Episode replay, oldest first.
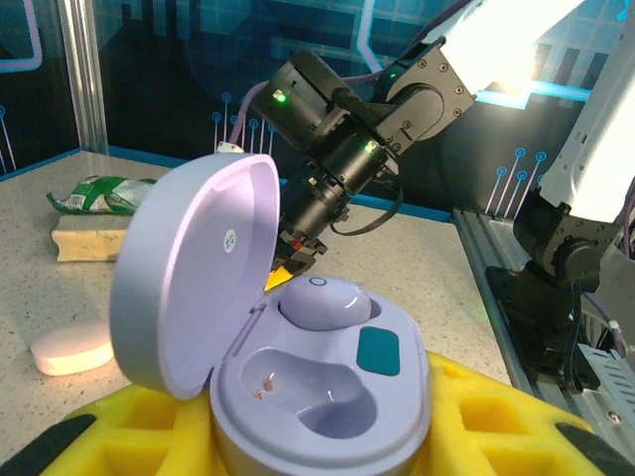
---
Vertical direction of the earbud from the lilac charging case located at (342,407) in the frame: up
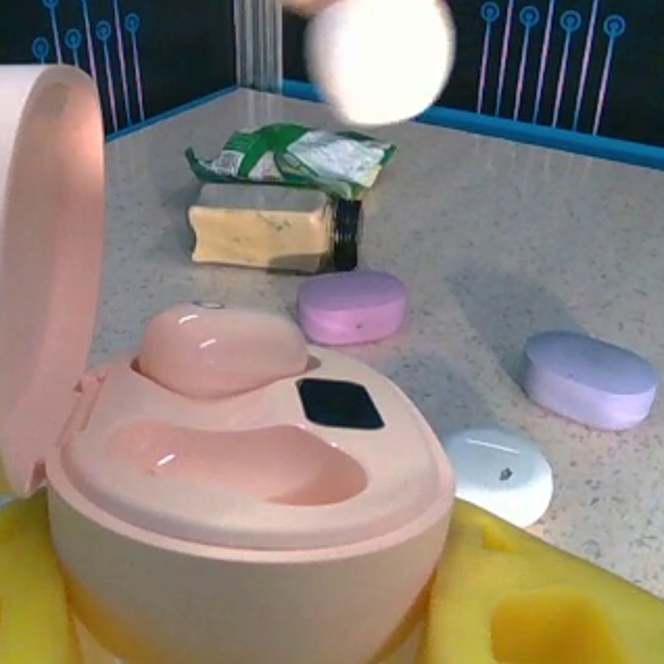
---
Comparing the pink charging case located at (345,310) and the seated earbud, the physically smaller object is the seated earbud.
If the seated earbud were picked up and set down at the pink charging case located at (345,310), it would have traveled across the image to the right.
